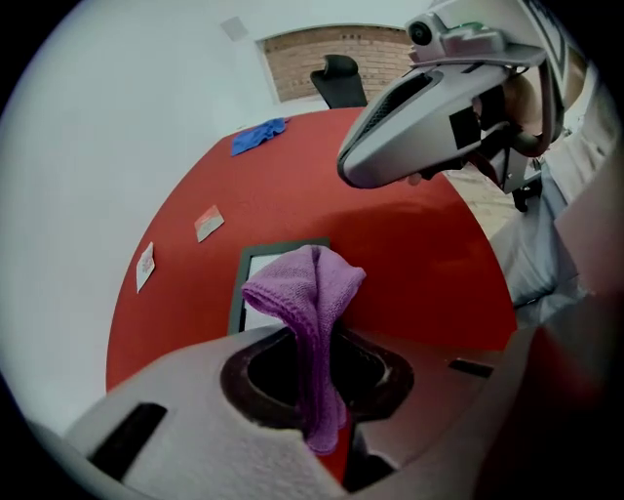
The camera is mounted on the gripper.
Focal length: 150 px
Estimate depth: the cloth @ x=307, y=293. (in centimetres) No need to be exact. 10
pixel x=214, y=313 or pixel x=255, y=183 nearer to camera pixel x=214, y=313
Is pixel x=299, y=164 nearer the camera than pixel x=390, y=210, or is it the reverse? pixel x=390, y=210
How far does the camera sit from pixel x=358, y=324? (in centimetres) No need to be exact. 13
